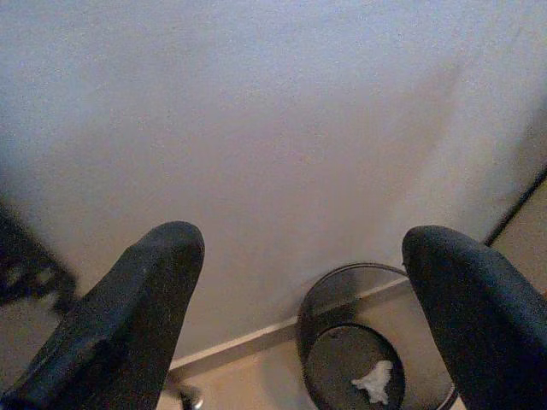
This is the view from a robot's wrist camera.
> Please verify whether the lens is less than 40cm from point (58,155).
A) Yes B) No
A) Yes
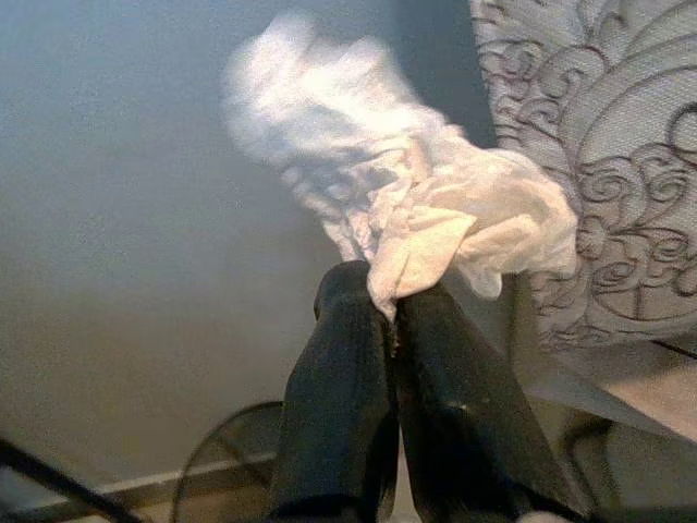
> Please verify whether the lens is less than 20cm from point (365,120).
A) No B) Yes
B) Yes
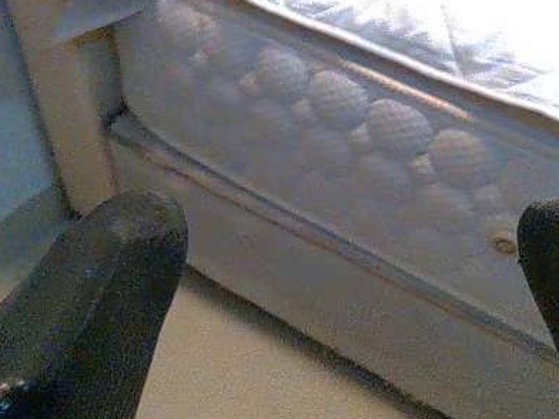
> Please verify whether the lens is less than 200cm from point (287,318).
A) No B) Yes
B) Yes
